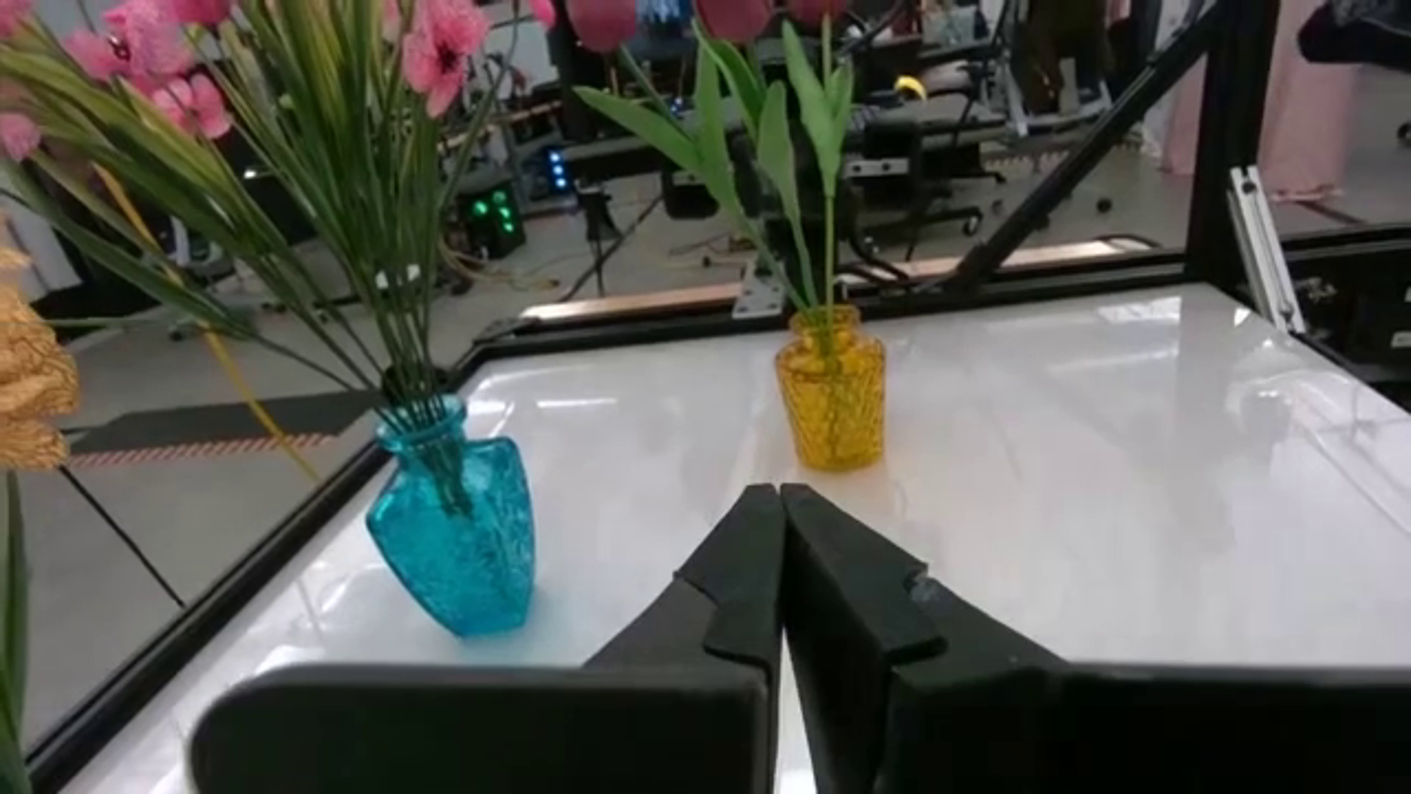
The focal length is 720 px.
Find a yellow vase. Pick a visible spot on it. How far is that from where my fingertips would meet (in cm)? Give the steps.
Where the fingertips would meet: pixel (777, 529), depth ≈ 11.0 cm
Yellow vase: pixel (830, 362), depth ≈ 46.6 cm
Ahead = object depth - fingertip depth = 46.6 - 11.0 = 35.6 cm
Right of the fingertips ≈ 6.7 cm
Down from the fingertips ≈ -4.6 cm
Distance = sqrt(ahead^2 + right^2 + down^2) = sqrt(35.6^2 + 6.7^2 + (-4.6)^2) = 36.5 cm
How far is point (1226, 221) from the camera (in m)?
0.62
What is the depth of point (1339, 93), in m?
3.07
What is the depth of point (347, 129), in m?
0.27
